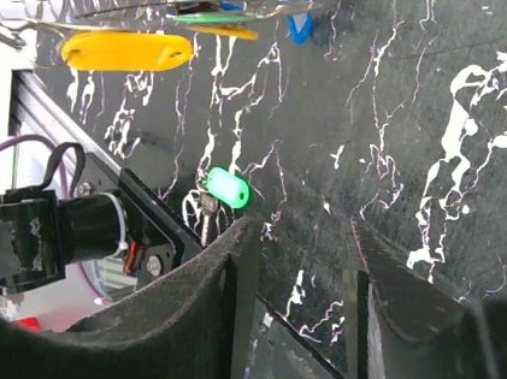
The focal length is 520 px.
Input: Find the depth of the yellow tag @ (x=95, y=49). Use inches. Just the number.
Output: 7.1
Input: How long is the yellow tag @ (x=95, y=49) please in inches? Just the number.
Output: 2.0
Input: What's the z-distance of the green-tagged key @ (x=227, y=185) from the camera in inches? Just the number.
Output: 15.8
